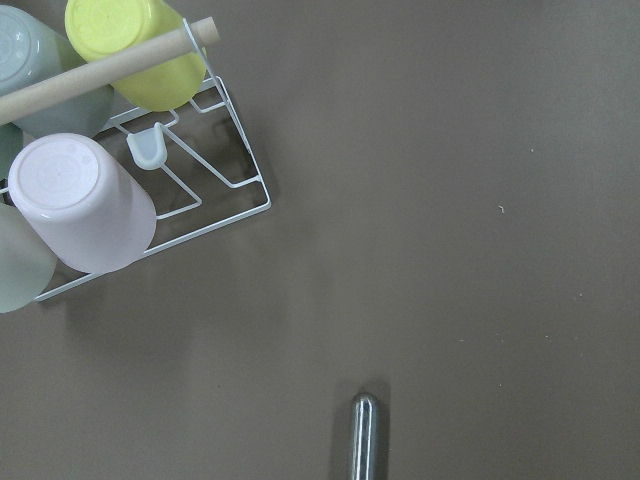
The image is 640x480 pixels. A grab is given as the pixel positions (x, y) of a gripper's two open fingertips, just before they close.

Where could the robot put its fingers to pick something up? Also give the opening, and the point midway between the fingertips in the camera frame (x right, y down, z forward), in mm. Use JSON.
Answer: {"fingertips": [[126, 153], [199, 152]], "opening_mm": 46, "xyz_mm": [-100, -57, 296]}

